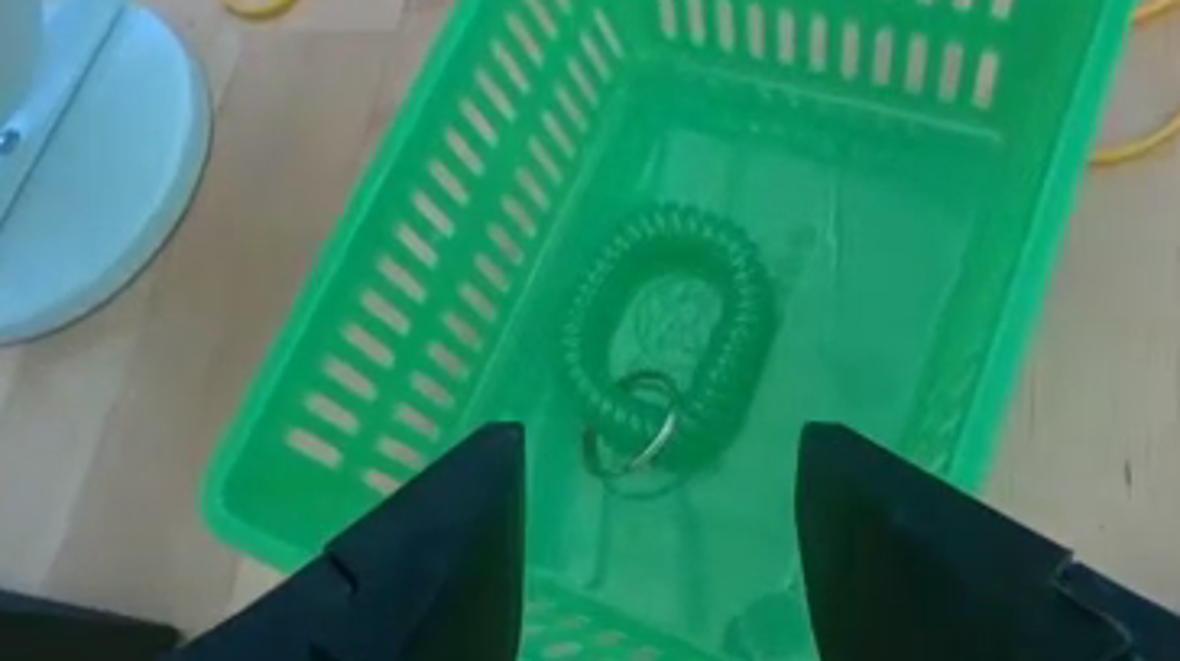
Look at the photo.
- Is the 6 centimetres opening of the gripper too small for the green coil?
- No
- Which way, up or down in the image, would the green basket near (786, 40) have to slide to end up at the green coil?
- Down
